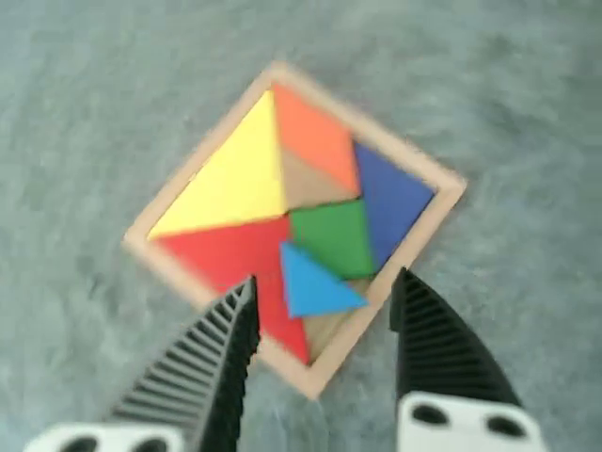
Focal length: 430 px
The distance from the camera to the yellow triangle near 230,174 comes out to 20.9 cm.
As the crow flies, the yellow triangle near 230,174 to the tray near 451,187 is 10.4 cm.
The camera sees the light blue triangle near 314,283 at a depth of 19.1 cm.
The surface at 415,304 and the light blue triangle near 314,283 sit about 8.8 cm from each other.
